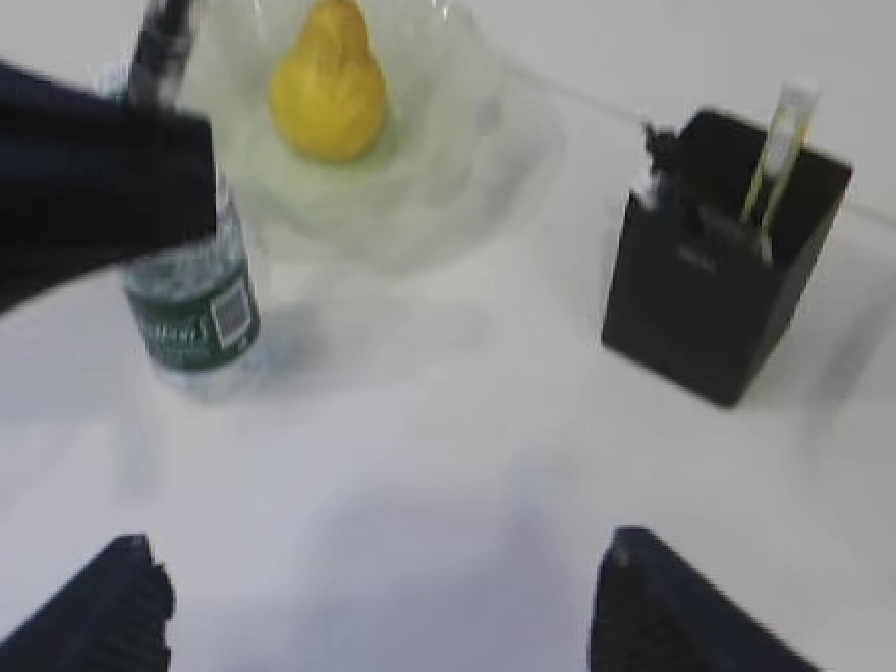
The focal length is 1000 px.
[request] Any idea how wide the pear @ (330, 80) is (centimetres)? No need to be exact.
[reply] 7 cm
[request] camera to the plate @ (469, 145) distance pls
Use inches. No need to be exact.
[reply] 25 in
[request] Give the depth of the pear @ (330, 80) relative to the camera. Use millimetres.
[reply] 582 mm
